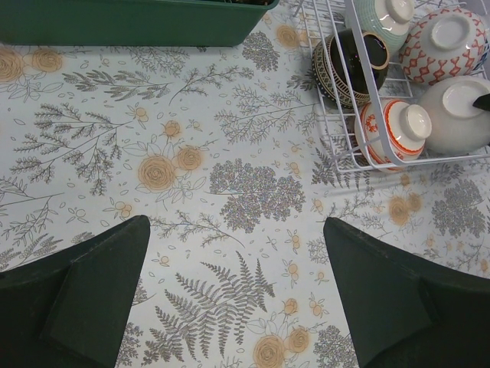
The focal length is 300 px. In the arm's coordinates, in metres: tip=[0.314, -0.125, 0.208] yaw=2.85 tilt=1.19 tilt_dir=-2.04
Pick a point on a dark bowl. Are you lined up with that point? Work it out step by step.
Dark bowl: pixel (378, 54)
Where the gripper would land if it went straight down: (164, 247)
Offset right in the picture: about 0.240 m
Offset up in the picture: about 0.251 m
Picture right, in the arm's axes = (cos(yaw), sin(yaw)) = (cos(2.85), sin(2.85)) = (-0.958, 0.287)
Picture up, in the arm's axes = (-sin(yaw), cos(yaw)) = (-0.287, -0.958)
Move = offset right * picture right + offset up * picture up = 0.240 * (-0.958, 0.287) + 0.251 * (-0.287, -0.958) = (-0.302, -0.172) m
New position = tip + move = (0.314, -0.125) + (-0.302, -0.172) = (0.012, -0.297) m
Length of the move = sqrt((-0.302)^2 + (-0.172)^2) = 0.348 m
Lined up (within 0.02 m)? 0.348 >= 0.02, so no
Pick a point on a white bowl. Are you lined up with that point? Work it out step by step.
White bowl: pixel (460, 124)
Where the gripper would land if it went straight down: (164, 247)
Offset right in the picture: about 0.368 m
Offset up in the picture: about 0.171 m
Picture right, in the arm's axes = (cos(yaw), sin(yaw)) = (cos(2.85), sin(2.85)) = (-0.958, 0.287)
Picture up, in the arm's axes = (-sin(yaw), cos(yaw)) = (-0.287, -0.958)
Move = offset right * picture right + offset up * picture up = 0.368 * (-0.958, 0.287) + 0.171 * (-0.287, -0.958) = (-0.402, -0.058) m
New position = tip + move = (0.314, -0.125) + (-0.402, -0.058) = (-0.088, -0.183) m
Length of the move = sqrt((-0.402)^2 + (-0.058)^2) = 0.406 m
Lined up (within 0.02 m)? 0.406 >= 0.02, so no
